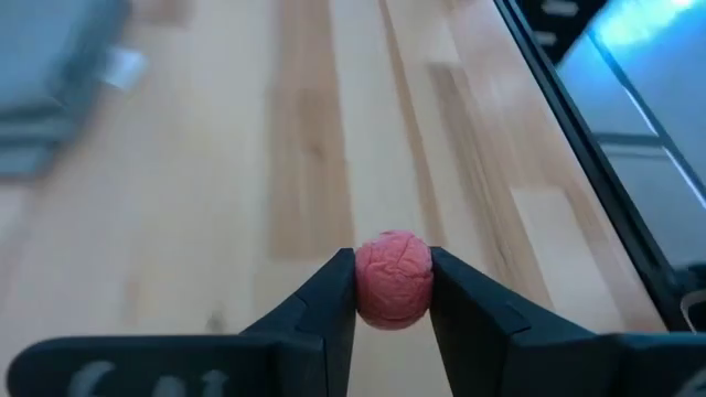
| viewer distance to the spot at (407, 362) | 0.13 metres |
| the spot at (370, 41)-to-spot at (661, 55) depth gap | 1.45 metres |
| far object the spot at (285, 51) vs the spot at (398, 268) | the spot at (285, 51) |
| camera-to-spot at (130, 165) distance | 0.16 metres |
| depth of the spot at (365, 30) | 0.24 metres |
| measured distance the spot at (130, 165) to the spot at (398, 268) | 0.13 metres |
